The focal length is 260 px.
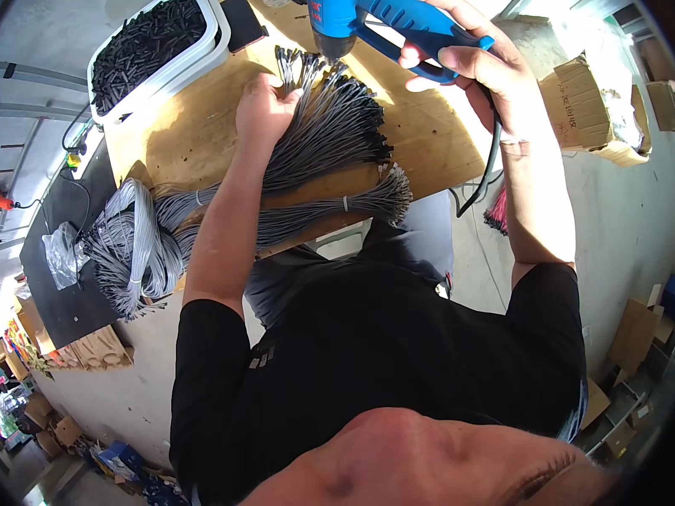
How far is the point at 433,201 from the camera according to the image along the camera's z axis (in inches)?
19.81

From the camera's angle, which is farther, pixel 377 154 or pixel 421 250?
pixel 421 250

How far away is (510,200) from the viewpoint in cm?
26.4

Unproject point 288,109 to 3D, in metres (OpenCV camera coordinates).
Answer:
(-0.069, -0.211, 0.335)

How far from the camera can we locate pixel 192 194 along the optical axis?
1.390 feet

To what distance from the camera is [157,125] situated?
39.8 centimetres

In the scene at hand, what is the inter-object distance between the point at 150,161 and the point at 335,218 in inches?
16.41

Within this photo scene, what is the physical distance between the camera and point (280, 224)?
43.7 cm

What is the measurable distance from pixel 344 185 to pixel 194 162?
0.29 m

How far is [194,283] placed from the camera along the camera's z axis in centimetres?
31.4

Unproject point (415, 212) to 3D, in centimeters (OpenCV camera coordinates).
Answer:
(16.0, -8.1, 51.0)

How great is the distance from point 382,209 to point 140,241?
44.9 centimetres

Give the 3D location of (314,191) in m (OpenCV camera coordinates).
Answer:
(-0.039, -0.107, 0.443)

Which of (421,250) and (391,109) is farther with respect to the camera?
(421,250)

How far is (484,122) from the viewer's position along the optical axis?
203 millimetres

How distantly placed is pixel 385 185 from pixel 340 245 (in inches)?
30.03

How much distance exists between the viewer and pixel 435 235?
51.0cm

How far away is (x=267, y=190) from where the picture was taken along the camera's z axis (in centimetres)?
43.3

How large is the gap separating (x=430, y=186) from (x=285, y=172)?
0.844 feet

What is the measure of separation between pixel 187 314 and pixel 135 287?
26.7cm
